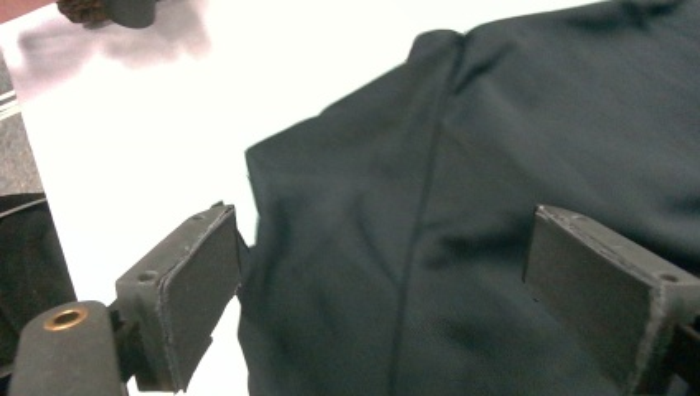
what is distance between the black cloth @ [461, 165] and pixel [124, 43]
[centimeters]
approx. 19.7 centimeters
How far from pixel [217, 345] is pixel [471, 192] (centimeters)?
approx. 11.3 centimeters
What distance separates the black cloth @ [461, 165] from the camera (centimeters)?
approx. 14.8 centimeters
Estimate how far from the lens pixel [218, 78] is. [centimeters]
approx. 18.9 centimeters
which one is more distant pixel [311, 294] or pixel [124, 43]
pixel [124, 43]
